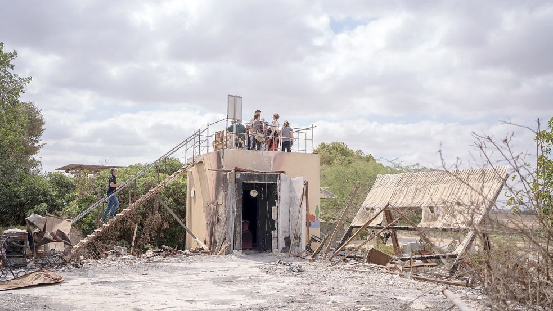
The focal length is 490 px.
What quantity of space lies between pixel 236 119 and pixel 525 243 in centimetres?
1249

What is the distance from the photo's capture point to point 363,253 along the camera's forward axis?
17.6 meters

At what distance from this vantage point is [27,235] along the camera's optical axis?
1212cm

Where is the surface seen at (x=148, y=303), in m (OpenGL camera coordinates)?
(-2.18, -2.52, -8.25)

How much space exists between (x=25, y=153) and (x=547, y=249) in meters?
32.4

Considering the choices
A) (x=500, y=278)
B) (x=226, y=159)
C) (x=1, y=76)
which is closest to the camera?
(x=500, y=278)

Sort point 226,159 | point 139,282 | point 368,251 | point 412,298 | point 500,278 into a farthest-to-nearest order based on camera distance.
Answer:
point 226,159
point 368,251
point 139,282
point 412,298
point 500,278

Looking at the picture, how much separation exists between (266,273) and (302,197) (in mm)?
3603

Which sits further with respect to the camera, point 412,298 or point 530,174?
point 412,298

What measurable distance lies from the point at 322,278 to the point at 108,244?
1267cm

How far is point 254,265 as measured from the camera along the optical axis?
44.1 feet

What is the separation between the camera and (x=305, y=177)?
16.4 meters

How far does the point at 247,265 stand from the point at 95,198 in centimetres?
1120

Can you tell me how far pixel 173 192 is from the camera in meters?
22.9

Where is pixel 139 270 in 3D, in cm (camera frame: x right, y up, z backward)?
(-354, -299, -1259)

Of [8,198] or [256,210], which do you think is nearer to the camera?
[256,210]

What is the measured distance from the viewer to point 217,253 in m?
15.6

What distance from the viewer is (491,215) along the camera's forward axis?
5340mm

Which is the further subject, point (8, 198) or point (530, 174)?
point (8, 198)

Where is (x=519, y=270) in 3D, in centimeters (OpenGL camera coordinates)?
(281, -133, -562)

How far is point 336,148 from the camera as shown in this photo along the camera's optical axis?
4072 cm

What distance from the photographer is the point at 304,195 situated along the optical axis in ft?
51.6

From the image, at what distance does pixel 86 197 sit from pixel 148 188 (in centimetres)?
272
